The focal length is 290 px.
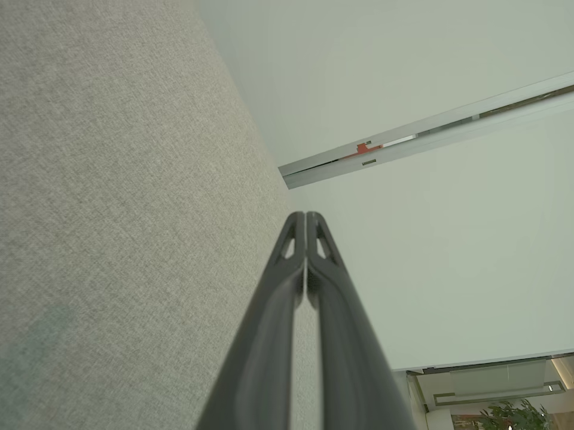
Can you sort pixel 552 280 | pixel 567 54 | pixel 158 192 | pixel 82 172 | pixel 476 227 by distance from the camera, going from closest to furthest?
pixel 82 172 < pixel 158 192 < pixel 567 54 < pixel 476 227 < pixel 552 280

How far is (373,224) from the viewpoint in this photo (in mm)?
839

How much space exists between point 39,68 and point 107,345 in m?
0.154

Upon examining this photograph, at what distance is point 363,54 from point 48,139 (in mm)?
614

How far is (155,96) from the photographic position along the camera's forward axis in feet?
0.751

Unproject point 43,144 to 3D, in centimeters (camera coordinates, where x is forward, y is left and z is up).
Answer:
(14.7, 12.4, 3.6)

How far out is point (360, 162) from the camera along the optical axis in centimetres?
74.1

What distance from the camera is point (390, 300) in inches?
39.48

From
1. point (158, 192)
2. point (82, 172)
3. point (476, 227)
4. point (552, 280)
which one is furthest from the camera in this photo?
point (552, 280)

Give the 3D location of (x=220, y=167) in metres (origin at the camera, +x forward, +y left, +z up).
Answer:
(0.289, 0.065, 0.047)

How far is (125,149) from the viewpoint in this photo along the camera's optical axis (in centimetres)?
19.1

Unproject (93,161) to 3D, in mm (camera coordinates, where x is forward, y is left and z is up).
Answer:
(170, 112, 31)

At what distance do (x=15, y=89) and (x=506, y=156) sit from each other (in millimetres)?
854

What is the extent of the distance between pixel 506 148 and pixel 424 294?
0.525 m

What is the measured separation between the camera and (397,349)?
115.5 centimetres

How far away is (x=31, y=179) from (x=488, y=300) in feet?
3.808

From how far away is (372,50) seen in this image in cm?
59.3

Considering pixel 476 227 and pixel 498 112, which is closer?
pixel 498 112

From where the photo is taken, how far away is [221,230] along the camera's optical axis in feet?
0.864

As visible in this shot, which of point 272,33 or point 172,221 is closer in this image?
point 172,221

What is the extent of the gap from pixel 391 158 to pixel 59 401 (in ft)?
2.397

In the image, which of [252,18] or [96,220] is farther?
[252,18]

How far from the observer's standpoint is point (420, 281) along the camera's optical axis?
36.78 inches
